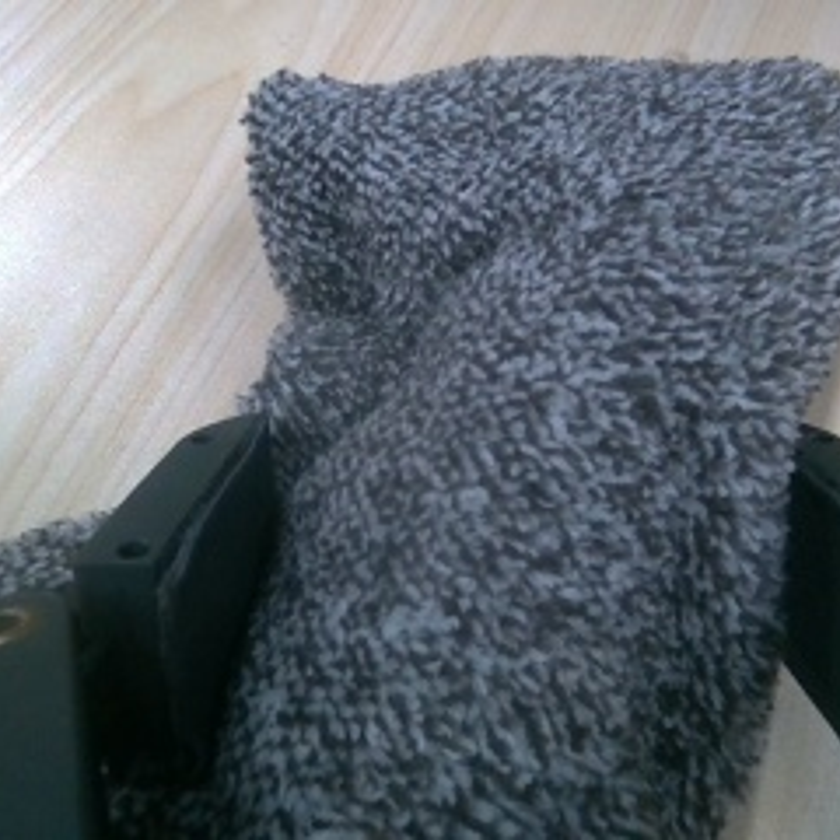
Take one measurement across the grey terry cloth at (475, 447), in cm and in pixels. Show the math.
Physical span ≈ 6.5 cm
Edge pixels: (245, 403), (781, 506)
Apparent span = √((781 − 245)² + (506 − 403)²) = 546 px
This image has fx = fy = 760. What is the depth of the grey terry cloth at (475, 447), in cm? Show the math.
Distance from the camera = focal length × physical span / apparent span = 760 × 6.5 / 546 = 9.0 cm
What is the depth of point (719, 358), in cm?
7.6
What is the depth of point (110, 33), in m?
0.18
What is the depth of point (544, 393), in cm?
7.4
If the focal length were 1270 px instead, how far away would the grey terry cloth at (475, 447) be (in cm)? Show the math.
Distance from the camera = focal length × physical span / apparent span = 1270 × 6.5 / 546 = 15.1 cm
